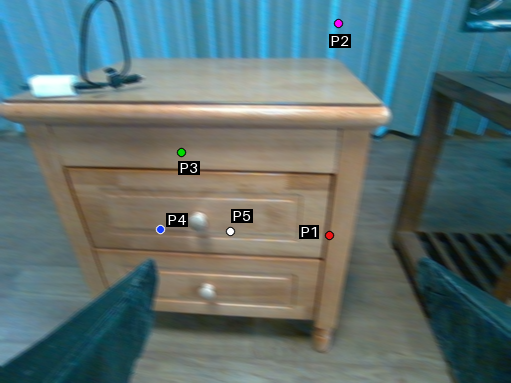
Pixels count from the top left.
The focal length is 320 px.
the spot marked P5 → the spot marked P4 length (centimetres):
10.9
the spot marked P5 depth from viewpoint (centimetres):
48.0
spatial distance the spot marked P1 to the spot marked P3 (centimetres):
24.1
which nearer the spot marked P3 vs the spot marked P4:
spot marked P3
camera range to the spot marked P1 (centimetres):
46.6
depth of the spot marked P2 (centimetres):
132.4
